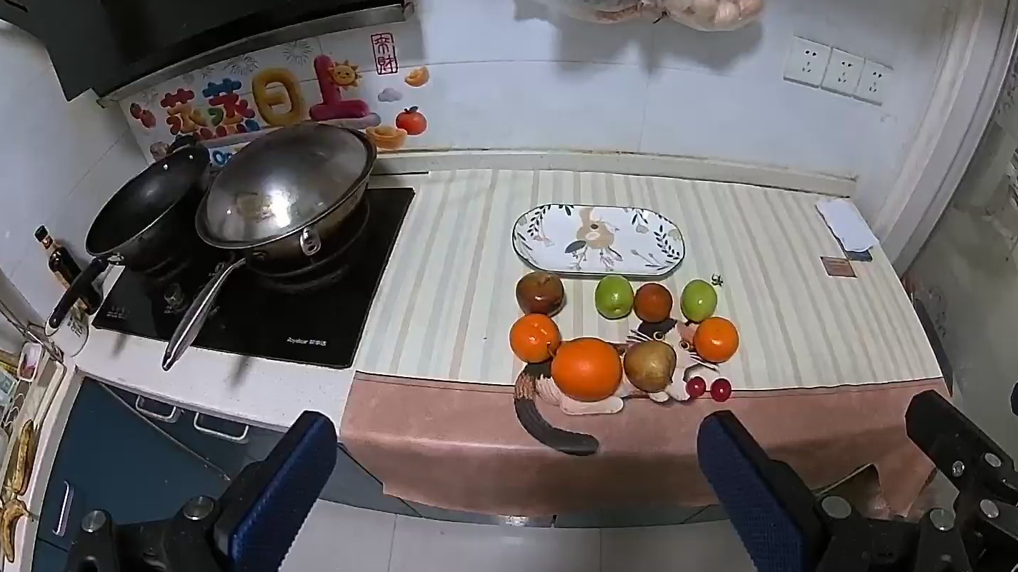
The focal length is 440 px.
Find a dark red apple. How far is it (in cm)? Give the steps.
Location: (540, 292)
Opposite edges: (516, 294), (565, 294)
Size in pixels = 565 - 516 = 49 px
Real size ~ 6.8 cm
Depth = focal length * real size / size in pixels = 440 * 6.8 / 49 = 61.1 cm
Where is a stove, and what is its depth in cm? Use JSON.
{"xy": [263, 301], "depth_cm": 65.4}
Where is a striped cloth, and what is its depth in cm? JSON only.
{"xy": [785, 258], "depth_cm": 68.6}
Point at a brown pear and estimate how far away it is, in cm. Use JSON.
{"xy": [649, 365], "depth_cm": 50.6}
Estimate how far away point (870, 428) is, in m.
0.46
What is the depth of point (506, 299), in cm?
65.1
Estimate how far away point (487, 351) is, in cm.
59.0
